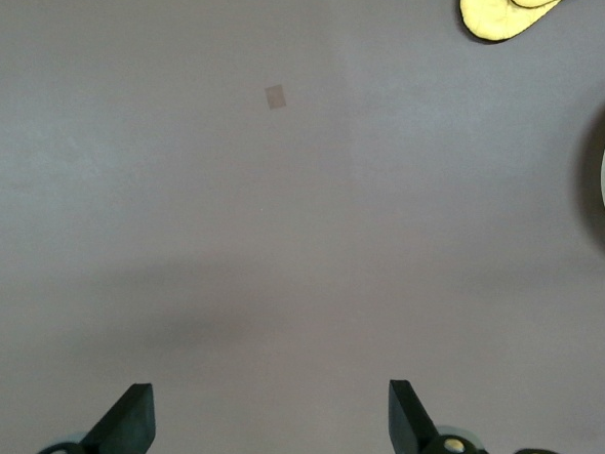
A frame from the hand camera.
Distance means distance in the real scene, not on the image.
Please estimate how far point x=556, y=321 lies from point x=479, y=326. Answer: Somewhere around 11.6 centimetres.
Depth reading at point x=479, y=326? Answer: Roughly 59.4 centimetres.
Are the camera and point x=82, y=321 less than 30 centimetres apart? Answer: No.
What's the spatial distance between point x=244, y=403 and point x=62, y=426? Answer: My estimate is 29.8 centimetres.
